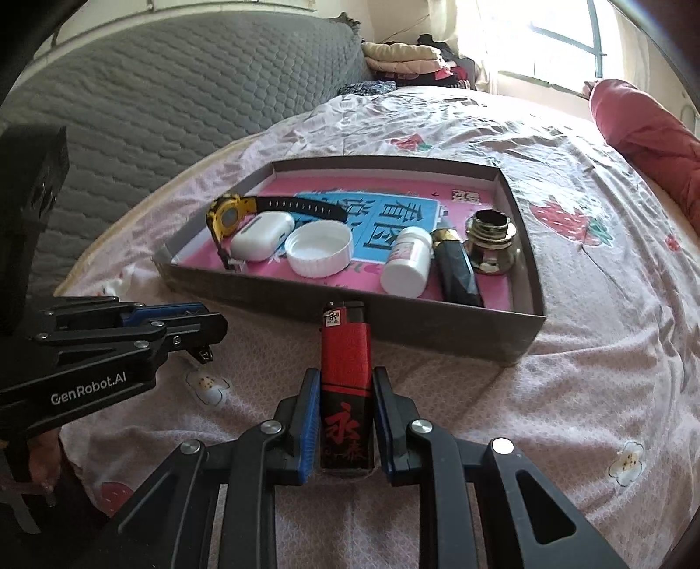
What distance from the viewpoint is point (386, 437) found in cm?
7.5

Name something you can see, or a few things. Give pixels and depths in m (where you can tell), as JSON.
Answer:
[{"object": "gold-rimmed cap", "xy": [490, 239], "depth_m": 0.153}, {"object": "grey quilted cushion", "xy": [175, 96]}, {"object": "dark faceted bottle", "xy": [457, 267], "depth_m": 0.143}]

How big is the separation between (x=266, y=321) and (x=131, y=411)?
0.420 feet

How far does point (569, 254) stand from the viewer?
0.179 metres

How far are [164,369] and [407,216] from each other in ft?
0.775

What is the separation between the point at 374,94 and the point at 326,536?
1.434m

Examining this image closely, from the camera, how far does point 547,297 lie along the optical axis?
0.507 feet

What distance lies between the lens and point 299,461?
0.067m

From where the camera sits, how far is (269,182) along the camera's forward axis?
1.092 ft

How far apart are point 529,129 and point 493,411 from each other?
64.4 cm

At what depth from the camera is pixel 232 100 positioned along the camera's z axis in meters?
0.575

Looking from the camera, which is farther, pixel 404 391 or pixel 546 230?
pixel 546 230

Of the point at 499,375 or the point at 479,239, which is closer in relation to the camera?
the point at 499,375

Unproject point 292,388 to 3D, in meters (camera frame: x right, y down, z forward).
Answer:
(-0.031, 0.047, 0.145)

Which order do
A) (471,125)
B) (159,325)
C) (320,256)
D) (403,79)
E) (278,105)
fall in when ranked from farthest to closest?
(403,79), (278,105), (471,125), (320,256), (159,325)

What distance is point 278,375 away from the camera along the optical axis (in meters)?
0.151

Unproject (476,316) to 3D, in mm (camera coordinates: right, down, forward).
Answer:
(60, 5, 115)

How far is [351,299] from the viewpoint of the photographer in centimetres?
13.5
